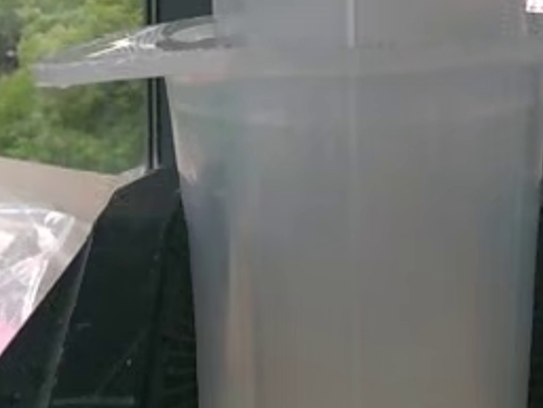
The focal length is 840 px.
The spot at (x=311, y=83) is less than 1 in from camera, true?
no
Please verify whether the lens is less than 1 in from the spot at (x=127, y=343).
no
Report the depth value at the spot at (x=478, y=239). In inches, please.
3.0
